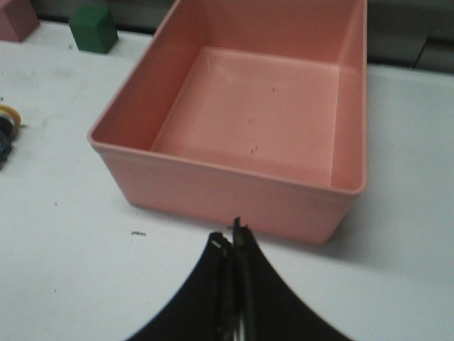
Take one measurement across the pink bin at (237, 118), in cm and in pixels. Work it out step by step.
Real span ≈ 24.3 cm
Edges: (97, 121), (365, 121)
Apparent span = 365 - 97 = 268 px
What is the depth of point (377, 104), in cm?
48.6
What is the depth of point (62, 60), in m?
0.56
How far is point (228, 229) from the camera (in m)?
0.36
